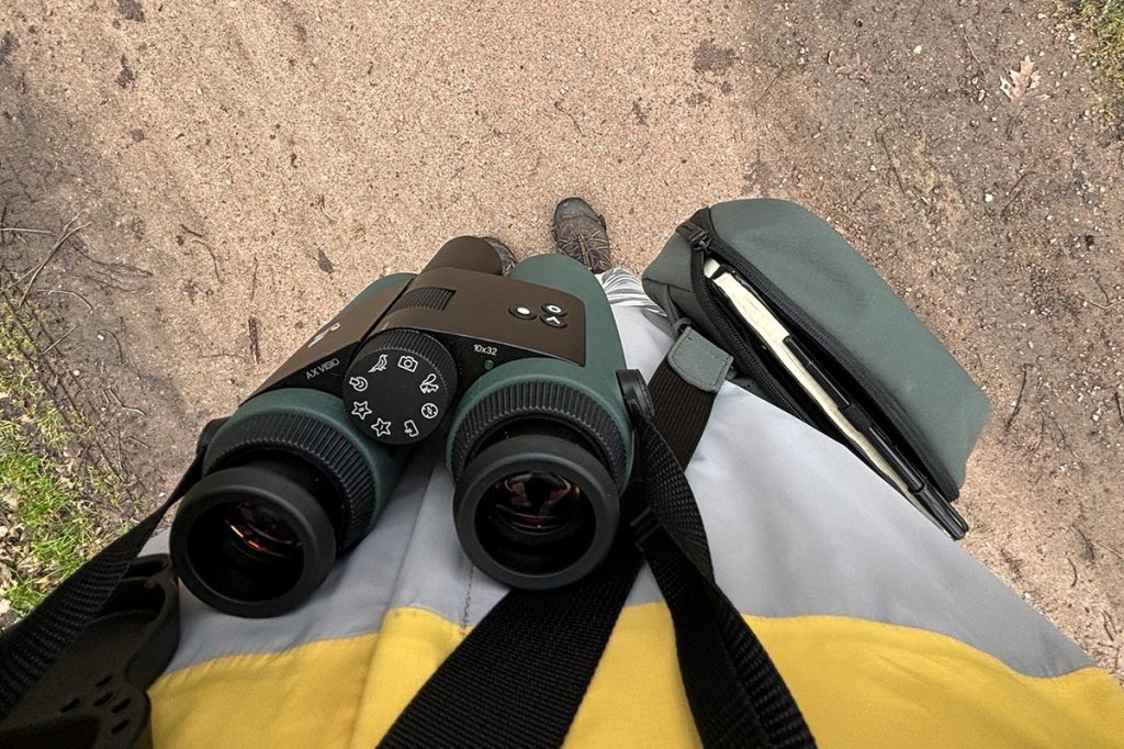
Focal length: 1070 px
Quick one: depth of the control dial? Answer in a sentence.
Answer:
Seen from the camera, the control dial lies at a depth of 31.9 centimeters.
How broad is the control dial? Tell me briefly.
Answer:
The width of the control dial is 3.5 centimeters.
Determine the physical width of the green binocular barrel at <281, 498>. Answer in a sentence.
Answer:
From the image, the width of the green binocular barrel at <281, 498> is estimated at 5.0 centimeters.
Give me the range from the camera to the green binocular barrel at <281, 498>. Answer in a sentence.
Answer:
The camera's distance to the green binocular barrel at <281, 498> comes out to 28.6 centimeters.
